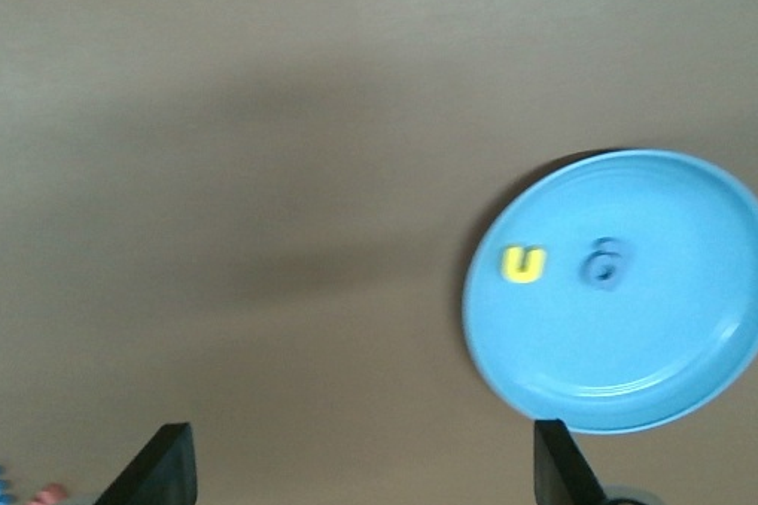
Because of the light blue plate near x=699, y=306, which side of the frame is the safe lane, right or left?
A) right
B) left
B

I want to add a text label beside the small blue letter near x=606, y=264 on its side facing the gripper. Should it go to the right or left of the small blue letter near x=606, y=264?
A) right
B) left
B

